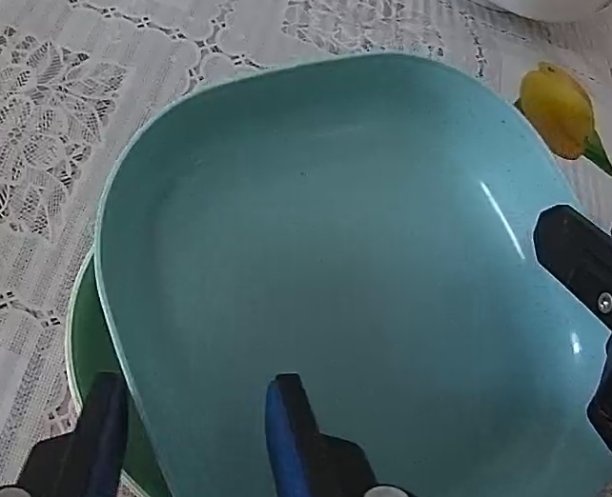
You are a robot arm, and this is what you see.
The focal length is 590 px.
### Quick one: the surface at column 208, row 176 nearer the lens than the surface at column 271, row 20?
Yep.

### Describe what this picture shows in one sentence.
A squarish teal plate overlaps a green one on a white lacy tablecloth, with dark gripper fingers reaching in at the edges and a yellow tulip-like shape at the upper right.

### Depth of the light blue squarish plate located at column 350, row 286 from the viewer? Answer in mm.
159 millimeters.

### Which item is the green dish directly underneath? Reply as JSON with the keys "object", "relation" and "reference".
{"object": "green dish", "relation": "under", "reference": "teal squarish plate"}

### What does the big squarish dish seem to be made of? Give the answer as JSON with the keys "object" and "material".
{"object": "squarish dish", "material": "plastic"}

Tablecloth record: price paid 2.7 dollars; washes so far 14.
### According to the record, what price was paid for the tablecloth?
2.7 dollars

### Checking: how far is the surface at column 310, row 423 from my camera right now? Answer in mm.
101 millimeters.

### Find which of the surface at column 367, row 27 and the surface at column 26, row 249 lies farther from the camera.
The surface at column 367, row 27.

